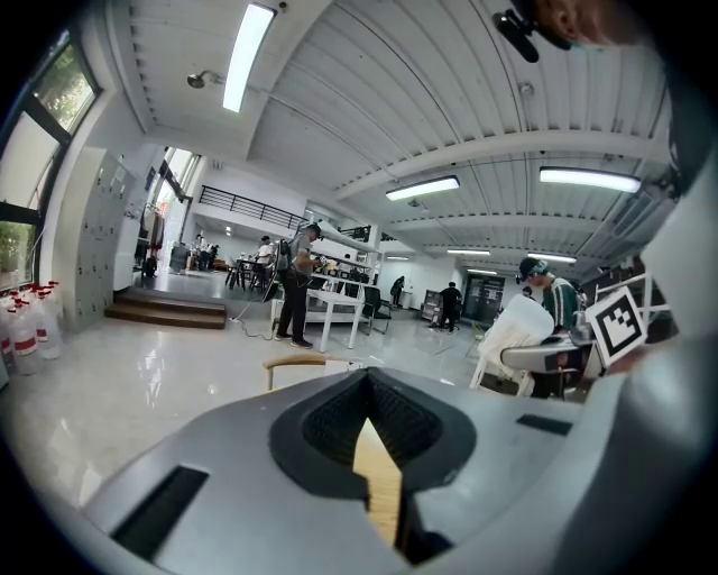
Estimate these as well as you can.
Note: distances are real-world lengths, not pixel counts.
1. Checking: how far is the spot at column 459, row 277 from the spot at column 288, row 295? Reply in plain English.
A string stretched from the spot at column 459, row 277 to the spot at column 288, row 295 would measure 4.64 m.
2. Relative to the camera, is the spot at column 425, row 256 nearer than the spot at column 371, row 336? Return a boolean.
false
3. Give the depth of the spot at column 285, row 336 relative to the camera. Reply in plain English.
The image puts the spot at column 285, row 336 at a depth of 2.28 m.
